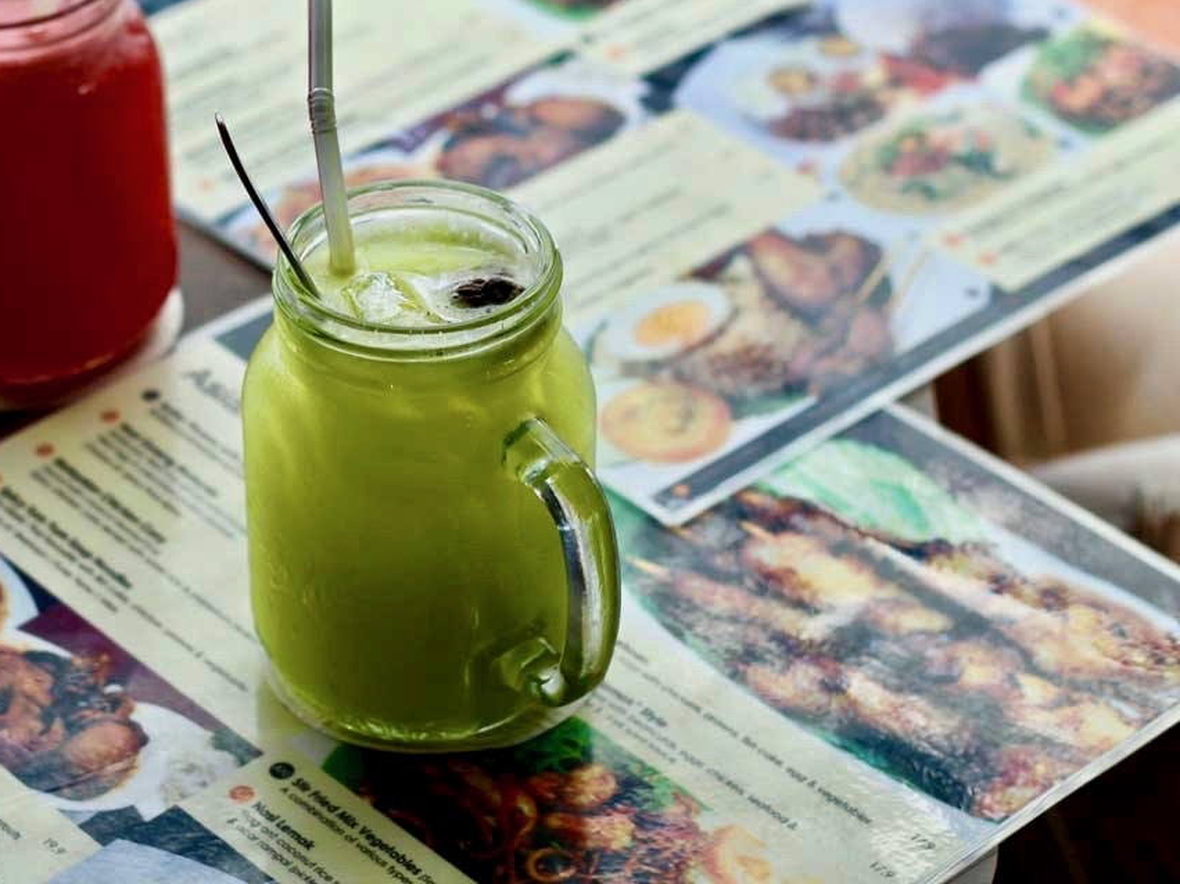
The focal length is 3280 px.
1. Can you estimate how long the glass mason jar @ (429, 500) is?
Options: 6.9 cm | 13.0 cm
13.0 cm
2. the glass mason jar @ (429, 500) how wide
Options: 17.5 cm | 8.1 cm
8.1 cm
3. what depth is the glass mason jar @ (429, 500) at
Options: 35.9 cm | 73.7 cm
73.7 cm
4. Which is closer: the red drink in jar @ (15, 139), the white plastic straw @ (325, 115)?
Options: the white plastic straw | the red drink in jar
the white plastic straw
